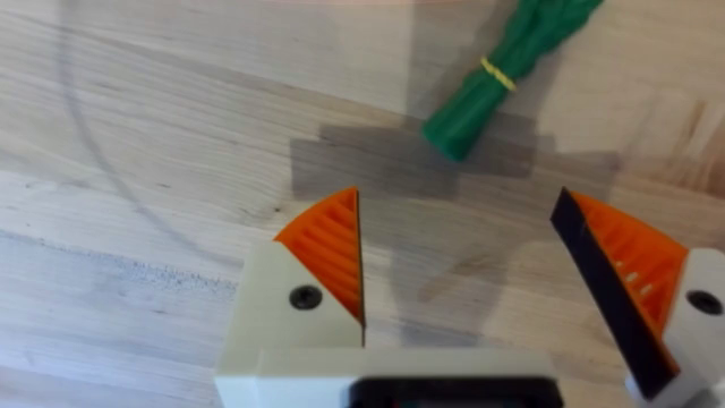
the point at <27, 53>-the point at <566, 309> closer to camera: point at <27, 53>
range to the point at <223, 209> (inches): 9.4
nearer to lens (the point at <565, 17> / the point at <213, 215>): point at <565, 17>
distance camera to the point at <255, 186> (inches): 9.2
